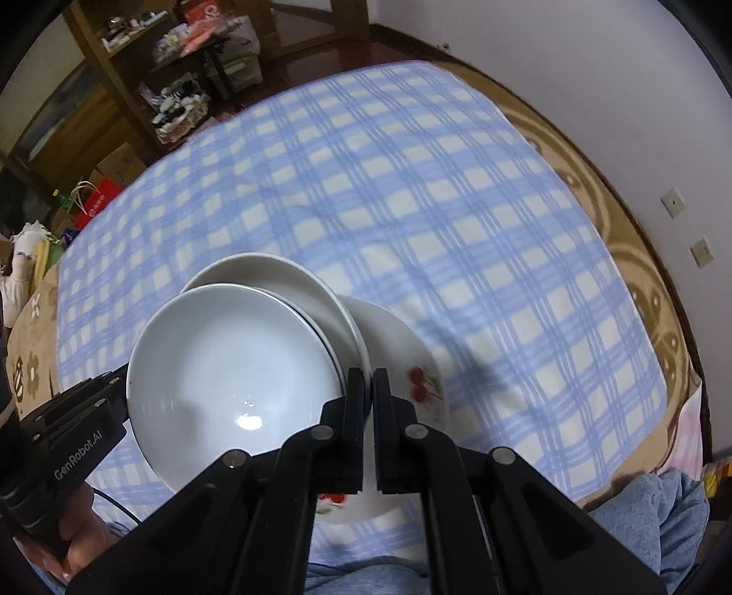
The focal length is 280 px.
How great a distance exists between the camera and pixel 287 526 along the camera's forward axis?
0.141 feet

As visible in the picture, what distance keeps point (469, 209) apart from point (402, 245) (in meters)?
0.086

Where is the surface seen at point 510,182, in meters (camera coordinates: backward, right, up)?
(-0.277, 0.171, 0.142)

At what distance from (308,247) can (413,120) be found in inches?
9.02

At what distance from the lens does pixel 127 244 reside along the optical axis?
31.6 cm

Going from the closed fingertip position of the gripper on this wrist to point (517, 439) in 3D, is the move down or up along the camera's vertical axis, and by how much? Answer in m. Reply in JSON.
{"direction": "down", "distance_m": 0.085}

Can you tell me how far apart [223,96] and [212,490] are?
1.685 metres

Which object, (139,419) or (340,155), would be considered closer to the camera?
(139,419)

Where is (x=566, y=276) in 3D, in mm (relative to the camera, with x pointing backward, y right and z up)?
(-236, 207, 28)

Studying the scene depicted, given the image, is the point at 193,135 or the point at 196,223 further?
the point at 193,135

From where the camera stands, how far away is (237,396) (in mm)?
134

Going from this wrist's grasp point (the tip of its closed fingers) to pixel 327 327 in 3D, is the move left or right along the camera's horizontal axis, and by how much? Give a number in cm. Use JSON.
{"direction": "left", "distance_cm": 1.8}

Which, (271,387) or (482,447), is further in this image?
(482,447)

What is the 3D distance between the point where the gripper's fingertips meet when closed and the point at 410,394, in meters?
0.098

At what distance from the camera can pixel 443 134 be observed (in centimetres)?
30.2

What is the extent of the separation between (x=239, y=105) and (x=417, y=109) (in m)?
1.251

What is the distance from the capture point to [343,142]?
1.029ft

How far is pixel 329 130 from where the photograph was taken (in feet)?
1.064

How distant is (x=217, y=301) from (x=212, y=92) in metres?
1.604

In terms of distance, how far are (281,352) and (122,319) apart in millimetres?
327

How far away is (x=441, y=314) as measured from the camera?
9.40 inches

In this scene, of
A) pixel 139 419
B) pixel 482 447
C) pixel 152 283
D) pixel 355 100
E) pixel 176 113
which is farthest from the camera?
pixel 176 113

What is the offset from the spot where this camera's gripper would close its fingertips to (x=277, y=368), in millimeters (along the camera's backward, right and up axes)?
(-1, -43, 5)

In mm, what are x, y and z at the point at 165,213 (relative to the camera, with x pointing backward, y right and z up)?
(-314, -284, 128)

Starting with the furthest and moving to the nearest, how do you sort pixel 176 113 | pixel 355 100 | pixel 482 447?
pixel 176 113
pixel 355 100
pixel 482 447

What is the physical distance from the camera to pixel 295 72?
3.914 feet

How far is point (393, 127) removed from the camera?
31.1 centimetres
